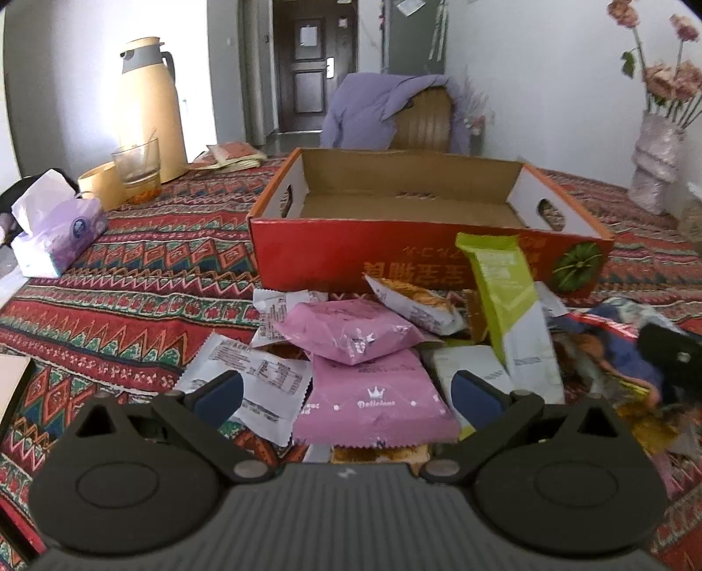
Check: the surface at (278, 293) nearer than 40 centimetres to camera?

yes

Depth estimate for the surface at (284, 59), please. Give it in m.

3.660 metres

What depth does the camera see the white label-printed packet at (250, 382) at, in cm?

19.3 centimetres

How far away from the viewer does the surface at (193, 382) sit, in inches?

7.4 inches

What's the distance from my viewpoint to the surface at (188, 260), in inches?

12.7 inches

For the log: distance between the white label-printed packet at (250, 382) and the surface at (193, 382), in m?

0.039 metres

